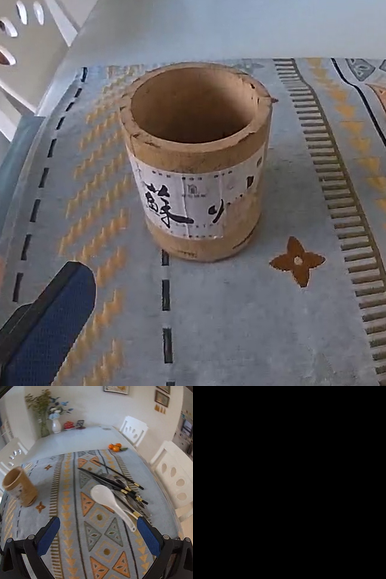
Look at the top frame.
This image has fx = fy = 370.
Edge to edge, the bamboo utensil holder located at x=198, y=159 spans 3.3 in.
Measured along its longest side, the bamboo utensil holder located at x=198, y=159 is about 5.7 in.
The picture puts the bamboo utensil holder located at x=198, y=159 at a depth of 7.8 in.
